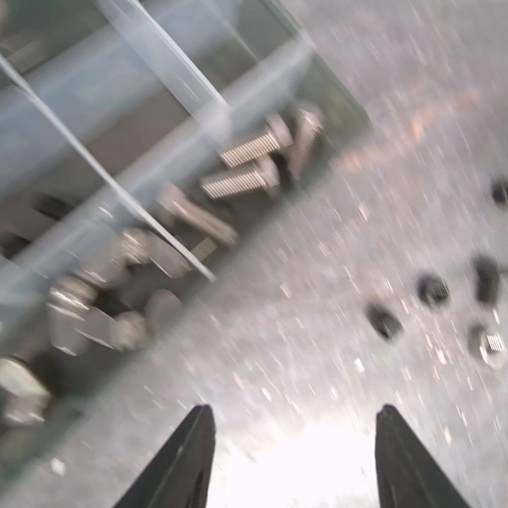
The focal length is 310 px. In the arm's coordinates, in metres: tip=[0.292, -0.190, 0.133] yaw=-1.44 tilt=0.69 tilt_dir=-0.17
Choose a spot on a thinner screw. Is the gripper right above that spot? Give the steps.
Thinner screw: pixel (254, 176)
Going straight down, the gripper lands at: (245, 363)
Offset right in the image ≈ 0.001 m
Offset up in the image ≈ 0.117 m
Image right, in the arm's axes = (cos(yaw), sin(yaw)) = (cos(-1.44), sin(-1.44)) = (0.130, -0.991)
Image up, in the arm's axes = (-sin(yaw), cos(yaw)) = (0.991, 0.130)
Move = offset right × image right + offset up × image up = 0.001 × (0.130, -0.991) + 0.117 × (0.991, 0.130) = (0.116, 0.014) m
Goal = tip + move = (0.292, -0.190) + (0.116, 0.014) = (0.408, -0.176) m
Distance to move = √(0.116² + 0.014²) = 0.117 m
Lined up (within 0.02 m)? 0.117 ≥ 0.02, so no
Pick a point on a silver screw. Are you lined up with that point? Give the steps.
Silver screw: pixel (269, 139)
Going straight down, the gripper lands at: (245, 363)
Offset right in the image ≈ 0.011 m
Offset up in the image ≈ 0.143 m
Image right, in the arm's axes = (cos(yaw), sin(yaw)) = (cos(-1.44), sin(-1.44)) = (0.130, -0.991)
Image up, in the arm's axes = (-sin(yaw), cos(yaw)) = (0.991, 0.130)
Move = offset right × image right + offset up × image up = 0.011 × (0.130, -0.991) + 0.143 × (0.991, 0.130) = (0.143, 0.008) m
Goal = tip + move = (0.292, -0.190) + (0.143, 0.008) = (0.435, -0.182) m
Distance to move = √(0.143² + 0.008²) = 0.143 m
Lined up (within 0.02 m)? 0.143 ≥ 0.02, so no
